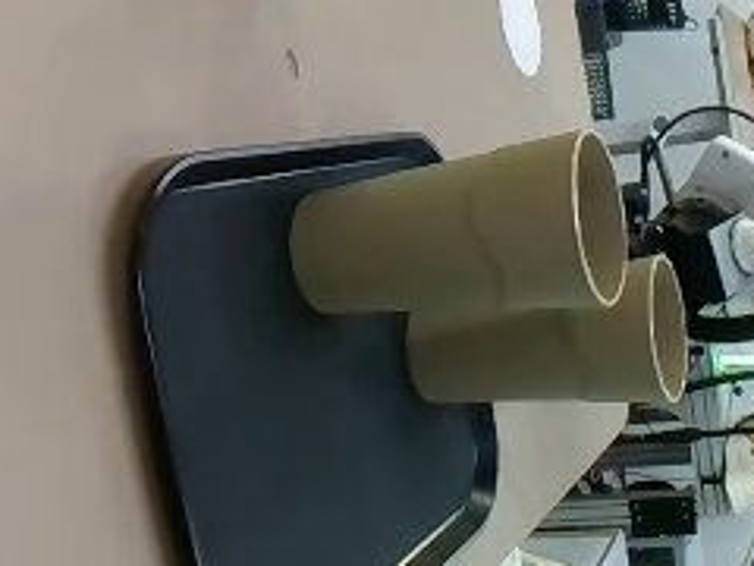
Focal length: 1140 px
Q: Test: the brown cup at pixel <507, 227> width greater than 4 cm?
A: Yes.
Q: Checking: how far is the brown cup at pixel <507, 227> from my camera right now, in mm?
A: 520
